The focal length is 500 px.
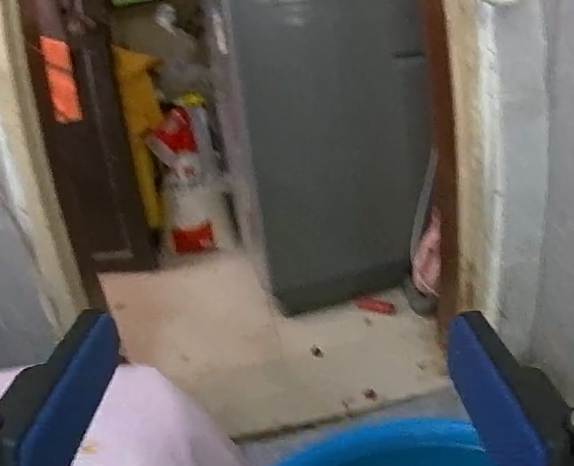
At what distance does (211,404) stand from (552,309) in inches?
27.50

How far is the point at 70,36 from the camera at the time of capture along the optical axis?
1291 mm

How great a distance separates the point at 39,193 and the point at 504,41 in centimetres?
75.3

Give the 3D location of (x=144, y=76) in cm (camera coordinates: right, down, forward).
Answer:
(-45.7, -49.5, 150.8)

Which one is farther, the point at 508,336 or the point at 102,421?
the point at 508,336

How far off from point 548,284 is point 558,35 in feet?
1.45

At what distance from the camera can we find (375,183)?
1.16 meters

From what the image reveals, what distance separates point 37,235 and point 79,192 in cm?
83.7

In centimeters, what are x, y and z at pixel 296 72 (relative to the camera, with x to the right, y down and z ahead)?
(2.1, -33.9, 102.8)

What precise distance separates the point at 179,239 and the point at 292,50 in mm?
858

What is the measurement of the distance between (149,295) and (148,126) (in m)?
0.55

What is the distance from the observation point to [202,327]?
1.27m

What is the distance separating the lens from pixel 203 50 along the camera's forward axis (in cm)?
155.6

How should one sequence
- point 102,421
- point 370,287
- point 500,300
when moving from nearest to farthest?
point 102,421 < point 500,300 < point 370,287

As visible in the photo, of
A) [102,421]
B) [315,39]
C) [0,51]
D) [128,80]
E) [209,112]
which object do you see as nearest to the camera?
[102,421]

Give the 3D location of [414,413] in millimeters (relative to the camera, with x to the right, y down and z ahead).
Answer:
(243, 349, 896)

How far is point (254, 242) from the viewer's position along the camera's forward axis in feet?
4.37

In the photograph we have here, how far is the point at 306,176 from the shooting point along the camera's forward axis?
1.12 m

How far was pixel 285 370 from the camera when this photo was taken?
107.8 cm

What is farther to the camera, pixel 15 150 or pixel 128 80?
pixel 128 80

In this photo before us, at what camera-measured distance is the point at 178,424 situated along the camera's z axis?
30.8 cm

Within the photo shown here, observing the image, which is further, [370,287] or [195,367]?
[370,287]

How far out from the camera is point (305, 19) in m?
0.99
